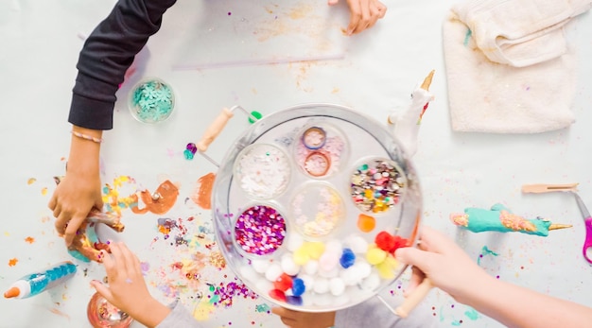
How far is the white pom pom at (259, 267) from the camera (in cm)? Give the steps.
Edges: (251, 263), (270, 263)
Actual size ≈ 3.1 cm
Apparent size = 270 - 251 = 19 px
Focal length ≈ 460 px
Distance = focal length * actual size / apparent size = 460 * 3.1 / 19 = 75.1 cm
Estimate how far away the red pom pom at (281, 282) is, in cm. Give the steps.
Edges: (290, 275), (277, 289)
Actual size ≈ 2.9 cm
Apparent size = sqrt((290 - 277)^2 + (289 - 275)^2) = 19 px
Distance = focal length * actual size / apparent size = 460 * 2.9 / 19 = 70.2 cm
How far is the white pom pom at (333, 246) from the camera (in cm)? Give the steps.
Edges: (325, 246), (342, 246)
Actual size ≈ 2.7 cm
Apparent size = 342 - 325 = 17 px
Distance = focal length * actual size / apparent size = 460 * 2.7 / 17 = 73.1 cm
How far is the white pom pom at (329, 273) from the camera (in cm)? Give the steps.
Edges: (317, 273), (339, 271)
Actual size ≈ 3.4 cm
Apparent size = sqrt((339 - 317)^2 + (273 - 271)^2) = 22 px
Distance = focal length * actual size / apparent size = 460 * 3.4 / 22 = 71.1 cm
